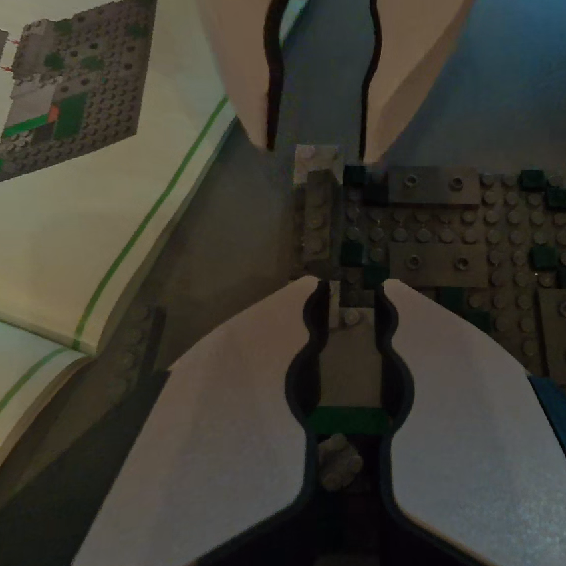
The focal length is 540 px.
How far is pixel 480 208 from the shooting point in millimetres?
185

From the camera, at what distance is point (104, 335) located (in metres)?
0.180

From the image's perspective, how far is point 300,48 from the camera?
0.234 metres

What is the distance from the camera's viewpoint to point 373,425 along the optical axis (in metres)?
0.153

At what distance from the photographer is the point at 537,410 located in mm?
81

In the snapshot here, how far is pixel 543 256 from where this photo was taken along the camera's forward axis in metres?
0.170

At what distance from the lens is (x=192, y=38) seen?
239 mm

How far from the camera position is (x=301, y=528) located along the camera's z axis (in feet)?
0.224

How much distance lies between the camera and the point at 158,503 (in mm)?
72
